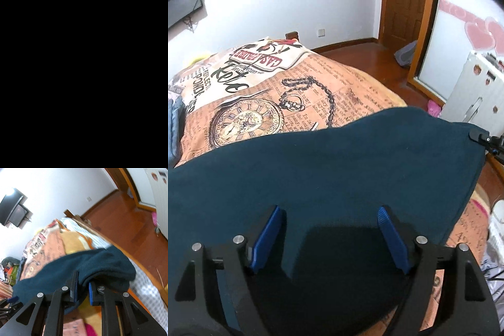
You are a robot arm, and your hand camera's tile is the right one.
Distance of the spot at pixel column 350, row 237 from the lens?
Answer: 118 mm
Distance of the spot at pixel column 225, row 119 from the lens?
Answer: 220 mm
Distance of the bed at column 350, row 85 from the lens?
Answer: 268 mm
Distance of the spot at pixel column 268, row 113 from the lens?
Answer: 239 mm
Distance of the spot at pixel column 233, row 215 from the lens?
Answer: 123 mm
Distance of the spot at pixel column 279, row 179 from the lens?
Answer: 140 mm
